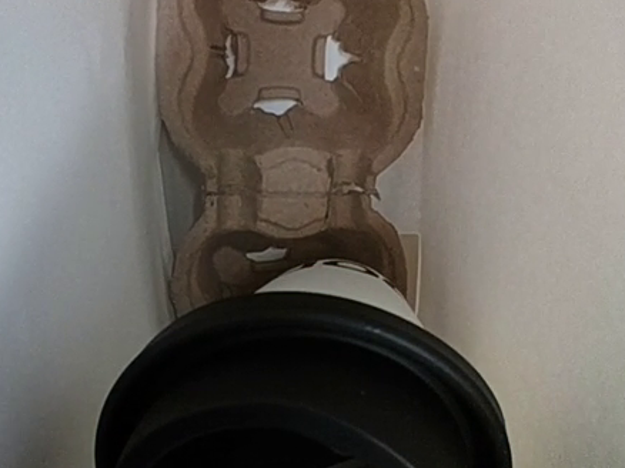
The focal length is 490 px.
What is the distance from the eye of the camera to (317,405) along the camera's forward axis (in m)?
0.068

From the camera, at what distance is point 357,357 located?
8.0 centimetres

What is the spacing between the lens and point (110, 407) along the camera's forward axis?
0.274ft

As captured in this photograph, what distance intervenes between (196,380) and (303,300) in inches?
0.89

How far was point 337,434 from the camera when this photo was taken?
67 millimetres

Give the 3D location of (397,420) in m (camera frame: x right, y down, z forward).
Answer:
(0.013, 0.029, 0.071)

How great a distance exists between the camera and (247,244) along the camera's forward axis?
8.13 inches

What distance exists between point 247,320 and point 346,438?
26mm

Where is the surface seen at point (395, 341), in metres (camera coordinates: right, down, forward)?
(0.014, 0.018, 0.079)

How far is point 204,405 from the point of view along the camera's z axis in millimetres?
70

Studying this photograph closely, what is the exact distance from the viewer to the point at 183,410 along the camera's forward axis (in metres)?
0.070

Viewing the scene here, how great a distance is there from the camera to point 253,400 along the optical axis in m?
0.069

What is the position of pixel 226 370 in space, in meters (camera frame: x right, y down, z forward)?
(-0.014, 0.022, 0.077)

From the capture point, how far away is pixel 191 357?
3.24 inches
